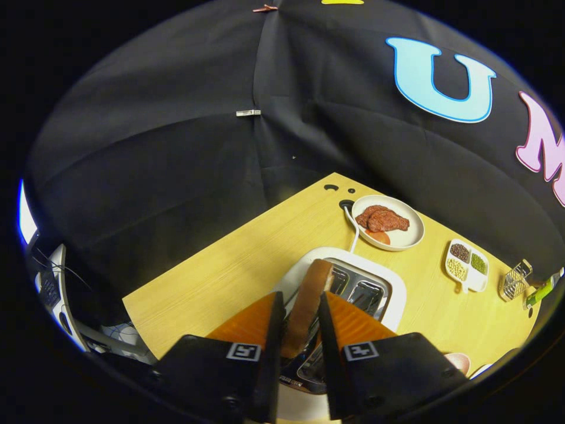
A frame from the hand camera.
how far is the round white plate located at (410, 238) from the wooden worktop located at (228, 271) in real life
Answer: 431 millimeters
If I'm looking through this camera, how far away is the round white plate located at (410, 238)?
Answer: 398 millimeters
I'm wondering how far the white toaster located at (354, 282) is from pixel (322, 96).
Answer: 673 millimeters
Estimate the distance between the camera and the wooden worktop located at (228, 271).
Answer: 354 millimeters
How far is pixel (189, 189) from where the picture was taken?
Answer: 621 millimeters
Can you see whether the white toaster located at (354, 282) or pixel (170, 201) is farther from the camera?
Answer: Pixel (170, 201)
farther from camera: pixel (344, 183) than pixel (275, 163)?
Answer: No
